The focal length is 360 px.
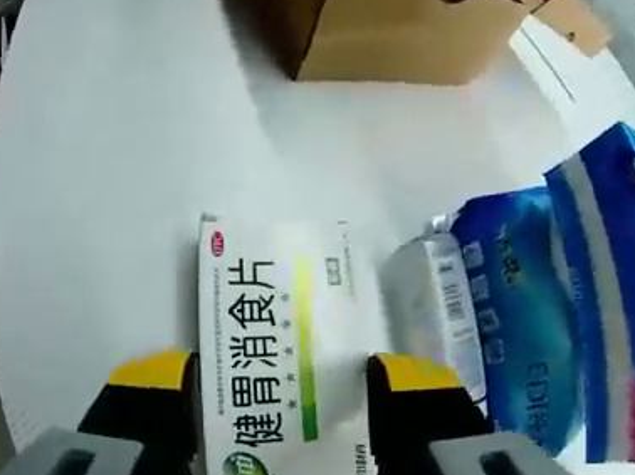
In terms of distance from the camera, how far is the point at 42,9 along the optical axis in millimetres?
163

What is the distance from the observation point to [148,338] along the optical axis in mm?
134

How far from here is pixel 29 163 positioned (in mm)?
135

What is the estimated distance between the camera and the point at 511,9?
0.171 metres

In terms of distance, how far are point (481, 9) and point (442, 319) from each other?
17.9 centimetres

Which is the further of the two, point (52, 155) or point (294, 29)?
point (294, 29)

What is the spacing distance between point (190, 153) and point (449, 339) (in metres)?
0.150

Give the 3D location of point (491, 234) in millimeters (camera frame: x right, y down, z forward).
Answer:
(86, 0, 160)

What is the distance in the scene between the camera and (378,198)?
19.2 centimetres

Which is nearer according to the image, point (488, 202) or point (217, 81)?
point (488, 202)

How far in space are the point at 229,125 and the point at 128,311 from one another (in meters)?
0.109

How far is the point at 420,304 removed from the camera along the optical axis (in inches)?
6.06

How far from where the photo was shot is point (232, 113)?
181mm

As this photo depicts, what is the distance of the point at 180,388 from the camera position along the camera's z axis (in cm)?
8.2

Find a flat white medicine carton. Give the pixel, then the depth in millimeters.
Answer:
(274,360), 104 millimeters

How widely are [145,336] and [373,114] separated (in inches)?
7.04

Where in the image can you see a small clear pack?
(442, 313)

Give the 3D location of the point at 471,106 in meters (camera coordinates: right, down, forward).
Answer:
(0.125, -0.099, 0.250)

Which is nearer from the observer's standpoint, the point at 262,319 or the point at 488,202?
the point at 262,319
